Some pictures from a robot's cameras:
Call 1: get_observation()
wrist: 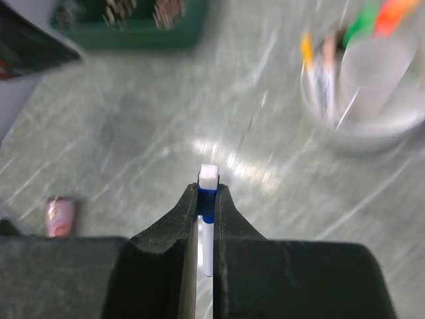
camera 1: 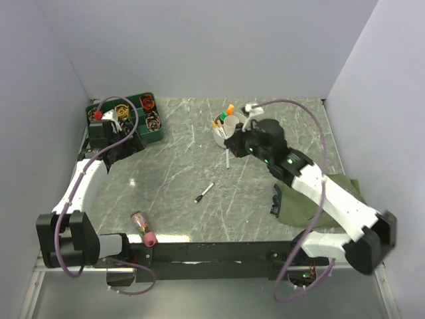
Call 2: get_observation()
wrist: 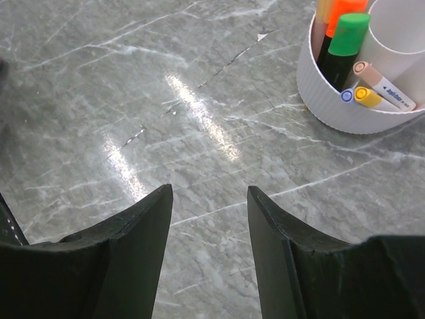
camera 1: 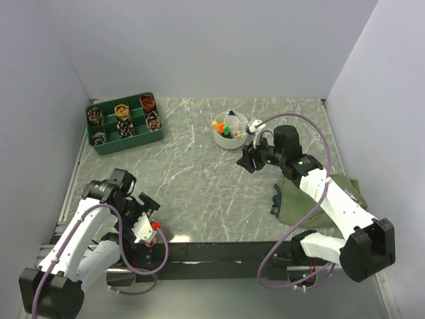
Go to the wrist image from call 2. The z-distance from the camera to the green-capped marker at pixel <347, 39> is 22.7 centimeters.
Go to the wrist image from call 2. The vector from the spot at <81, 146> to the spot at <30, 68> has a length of 15.4 centimeters.
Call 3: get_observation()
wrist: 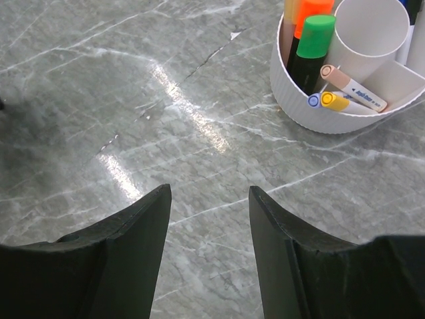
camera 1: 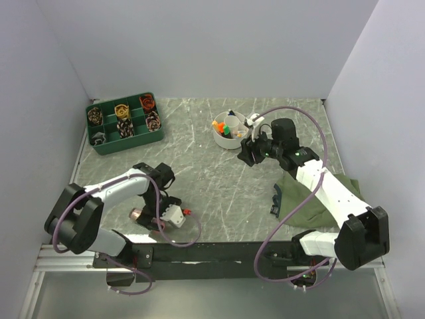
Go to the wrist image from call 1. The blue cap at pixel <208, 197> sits 13.4 centimeters from the camera.
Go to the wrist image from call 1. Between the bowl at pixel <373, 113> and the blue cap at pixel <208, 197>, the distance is 24.3 centimeters.
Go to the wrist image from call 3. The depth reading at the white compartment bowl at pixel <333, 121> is 25.1 centimeters.
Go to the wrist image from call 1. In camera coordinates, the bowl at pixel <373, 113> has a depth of 28.3 centimeters.
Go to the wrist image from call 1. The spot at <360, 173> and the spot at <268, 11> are 31.7 centimeters apart.
